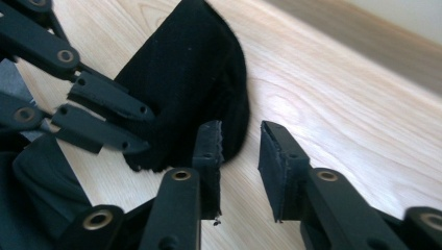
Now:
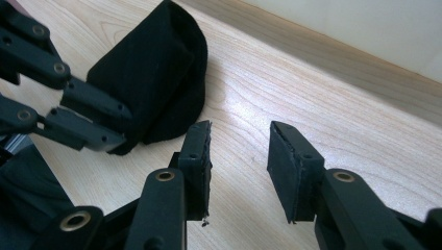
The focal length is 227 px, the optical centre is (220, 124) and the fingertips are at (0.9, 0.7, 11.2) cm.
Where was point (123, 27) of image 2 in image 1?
[167, 13]
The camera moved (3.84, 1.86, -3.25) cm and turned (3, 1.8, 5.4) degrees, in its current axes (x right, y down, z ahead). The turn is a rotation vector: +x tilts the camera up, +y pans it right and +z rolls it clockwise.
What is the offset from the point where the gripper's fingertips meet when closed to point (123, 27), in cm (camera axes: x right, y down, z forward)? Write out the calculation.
Same point in image 1: (167, 13)
Lens distortion: small
Corrected for the turn = (167, 13) rotated by (-3, -1.8, -5.4) degrees = (151, 32)
Shift in x = 151 − 123 = 28 px
Pixels from centre = 151 − 220 = -69 px
Depth = (focal length × move right − pixels from centre × move ahead) / shift = (227 × 3.84 − (-69) × (-3.25)) / 28 = (871.68 − 224.25) / 28 = 647.43 / 28 = 23.1 cm
Right of the camera = (x − centre x) × depth / focal length = (123 − 220) × 23.1 / 227 = -9.9 cm
Down from the camera = (y − centre y) × depth / focal length = (27 − 124) × 23.1 / 227 = -9.9 cm
From the fingertips = (right, down, depth) − fingertips = (-9.9, -9.9, 23.1) − (0.9, 0.7, 11.2) = (-10.8, -10.6, 11.9) cm
Between the fingers? no
